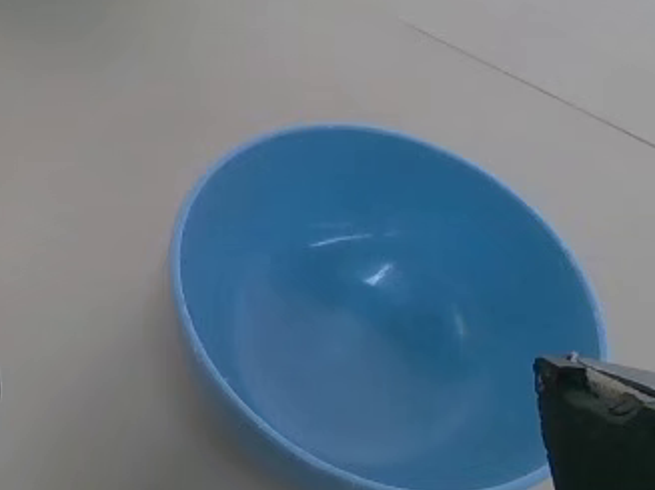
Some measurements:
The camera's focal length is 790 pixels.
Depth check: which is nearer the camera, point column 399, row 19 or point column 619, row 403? Point column 619, row 403.
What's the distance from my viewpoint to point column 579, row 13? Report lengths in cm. 48.2 cm.
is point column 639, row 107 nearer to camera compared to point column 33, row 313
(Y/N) N.
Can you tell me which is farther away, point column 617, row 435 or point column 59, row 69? Point column 59, row 69.
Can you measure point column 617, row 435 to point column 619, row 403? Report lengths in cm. 0.4 cm.
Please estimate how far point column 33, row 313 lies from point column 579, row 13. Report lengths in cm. 36.5 cm.
